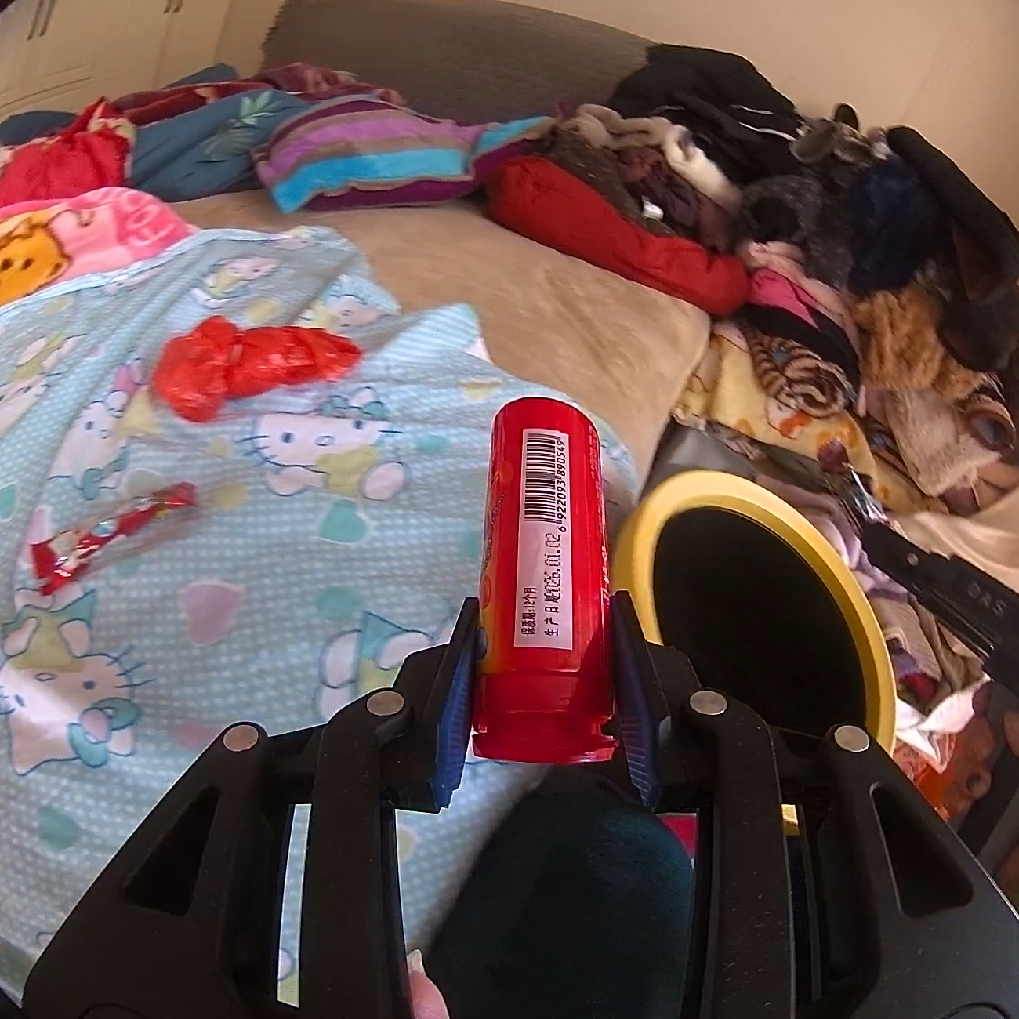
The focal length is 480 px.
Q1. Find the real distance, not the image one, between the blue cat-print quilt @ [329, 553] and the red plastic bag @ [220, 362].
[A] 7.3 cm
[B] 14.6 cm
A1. B

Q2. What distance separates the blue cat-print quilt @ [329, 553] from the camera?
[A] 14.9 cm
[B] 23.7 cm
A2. B

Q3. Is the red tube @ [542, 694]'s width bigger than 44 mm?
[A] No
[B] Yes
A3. A

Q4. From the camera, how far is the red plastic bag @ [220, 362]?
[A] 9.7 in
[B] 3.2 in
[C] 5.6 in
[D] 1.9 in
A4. A

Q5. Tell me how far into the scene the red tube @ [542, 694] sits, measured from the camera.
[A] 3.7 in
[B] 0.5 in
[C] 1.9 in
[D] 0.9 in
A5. A

